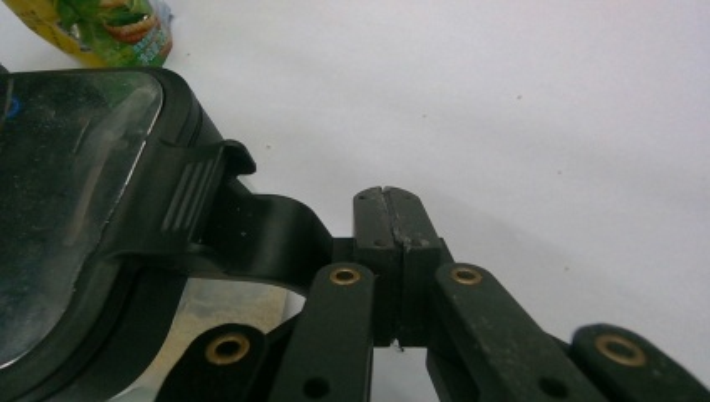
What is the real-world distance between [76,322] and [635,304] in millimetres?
162

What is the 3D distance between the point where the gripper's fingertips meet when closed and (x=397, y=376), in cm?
5.5

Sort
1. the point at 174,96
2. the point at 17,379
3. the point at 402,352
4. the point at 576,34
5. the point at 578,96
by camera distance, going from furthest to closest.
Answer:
1. the point at 576,34
2. the point at 578,96
3. the point at 402,352
4. the point at 174,96
5. the point at 17,379

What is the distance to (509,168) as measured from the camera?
0.159 meters

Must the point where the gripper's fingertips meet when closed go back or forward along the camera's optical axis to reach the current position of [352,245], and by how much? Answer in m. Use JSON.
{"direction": "back", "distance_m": 0.027}

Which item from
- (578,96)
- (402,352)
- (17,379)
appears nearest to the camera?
(17,379)

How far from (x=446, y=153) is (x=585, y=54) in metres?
0.094

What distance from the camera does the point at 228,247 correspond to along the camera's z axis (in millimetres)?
72

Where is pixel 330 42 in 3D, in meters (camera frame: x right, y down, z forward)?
(-0.014, -0.097, 0.223)

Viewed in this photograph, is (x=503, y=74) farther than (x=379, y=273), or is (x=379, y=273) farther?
(x=503, y=74)

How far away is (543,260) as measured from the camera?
0.446ft

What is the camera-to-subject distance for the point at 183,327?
145 millimetres

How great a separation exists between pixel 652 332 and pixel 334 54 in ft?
0.644

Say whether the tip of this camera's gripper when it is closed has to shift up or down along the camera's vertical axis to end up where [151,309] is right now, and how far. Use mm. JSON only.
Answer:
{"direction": "down", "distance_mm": 20}

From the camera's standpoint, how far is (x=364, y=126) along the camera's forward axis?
7.24 inches

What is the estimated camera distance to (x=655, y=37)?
0.183 meters

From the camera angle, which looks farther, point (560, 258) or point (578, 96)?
point (578, 96)

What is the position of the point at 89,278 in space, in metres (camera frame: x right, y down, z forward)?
(-0.057, 0.017, 0.077)

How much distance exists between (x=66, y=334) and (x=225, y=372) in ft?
0.153

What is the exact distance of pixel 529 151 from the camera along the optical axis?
0.161 m

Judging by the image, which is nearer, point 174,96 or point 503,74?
point 174,96

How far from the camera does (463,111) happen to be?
0.587ft

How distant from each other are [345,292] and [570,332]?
98mm

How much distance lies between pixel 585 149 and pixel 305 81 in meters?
0.145

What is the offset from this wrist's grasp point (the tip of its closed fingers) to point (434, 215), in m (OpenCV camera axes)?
(0.025, 0.000, 0.040)

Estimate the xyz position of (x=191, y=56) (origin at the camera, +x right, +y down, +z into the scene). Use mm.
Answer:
(-107, -95, 238)

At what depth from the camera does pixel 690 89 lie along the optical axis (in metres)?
0.164
